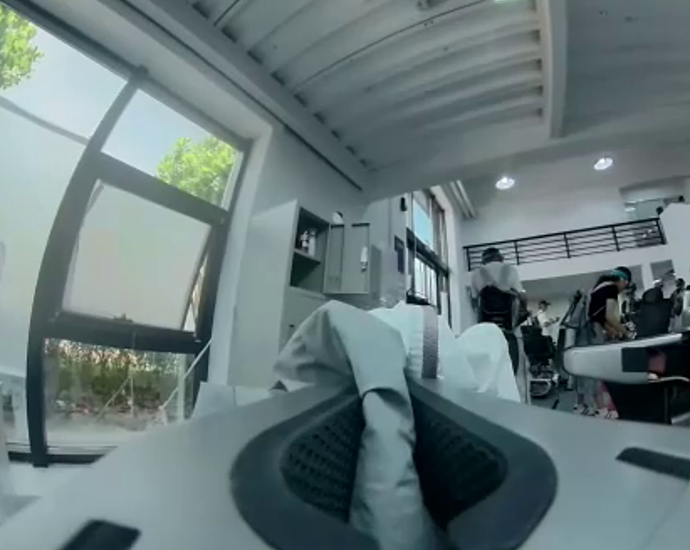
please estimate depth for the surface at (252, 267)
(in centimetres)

Approx. 146.5 cm.

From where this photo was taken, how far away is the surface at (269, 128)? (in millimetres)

Approx. 1827 mm.

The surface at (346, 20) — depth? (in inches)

Approx. 46.9 in.

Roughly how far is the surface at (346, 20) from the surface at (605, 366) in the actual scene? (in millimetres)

Approx. 1999 mm.

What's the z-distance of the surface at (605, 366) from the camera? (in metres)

Approx. 0.123 m.

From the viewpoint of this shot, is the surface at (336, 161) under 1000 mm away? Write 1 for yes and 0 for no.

0

